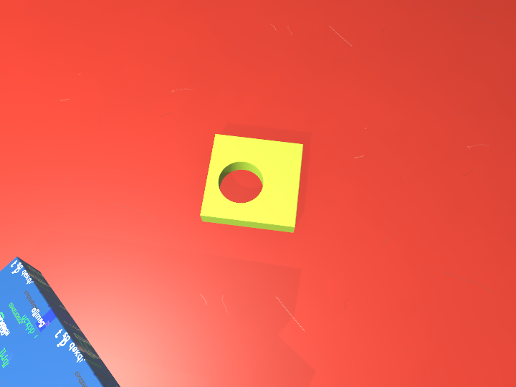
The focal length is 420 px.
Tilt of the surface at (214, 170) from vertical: 90 degrees
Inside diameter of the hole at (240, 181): 4.0cm
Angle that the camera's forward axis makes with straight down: 21 degrees
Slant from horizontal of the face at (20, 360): 24 degrees
